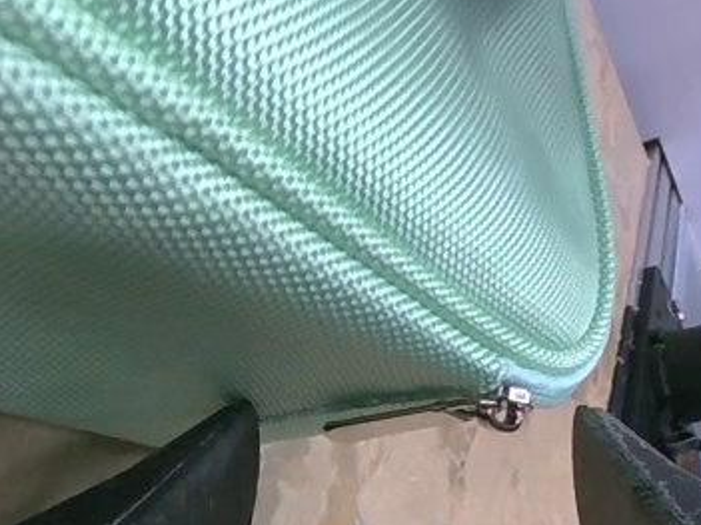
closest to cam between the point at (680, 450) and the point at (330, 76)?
the point at (330, 76)
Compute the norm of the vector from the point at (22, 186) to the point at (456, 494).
22.4 centimeters
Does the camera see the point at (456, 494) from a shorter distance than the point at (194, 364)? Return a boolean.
false
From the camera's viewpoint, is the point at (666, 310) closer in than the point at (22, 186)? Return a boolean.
false
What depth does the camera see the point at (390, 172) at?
10.5 centimeters
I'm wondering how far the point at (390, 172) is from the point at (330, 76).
1.5 centimeters
